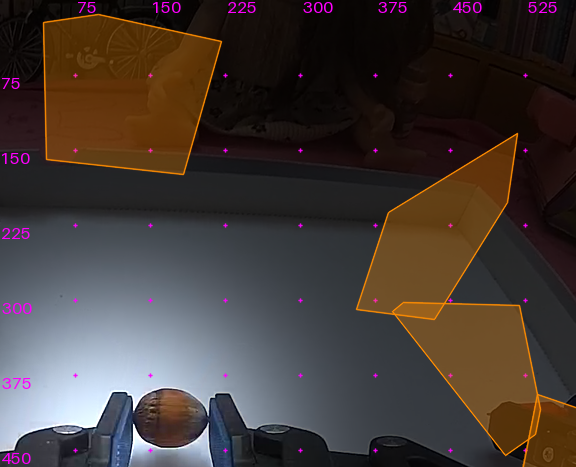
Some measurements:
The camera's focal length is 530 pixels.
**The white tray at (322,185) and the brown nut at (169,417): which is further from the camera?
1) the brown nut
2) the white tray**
2) the white tray

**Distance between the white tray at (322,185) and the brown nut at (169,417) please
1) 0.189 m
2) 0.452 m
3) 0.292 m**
1) 0.189 m

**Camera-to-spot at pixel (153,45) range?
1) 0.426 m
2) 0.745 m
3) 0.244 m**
1) 0.426 m

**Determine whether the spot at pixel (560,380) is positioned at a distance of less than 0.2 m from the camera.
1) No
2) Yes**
1) No

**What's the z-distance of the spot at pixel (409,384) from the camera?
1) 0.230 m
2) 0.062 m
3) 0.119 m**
1) 0.230 m

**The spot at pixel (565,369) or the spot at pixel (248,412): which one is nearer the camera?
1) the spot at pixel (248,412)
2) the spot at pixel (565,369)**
1) the spot at pixel (248,412)

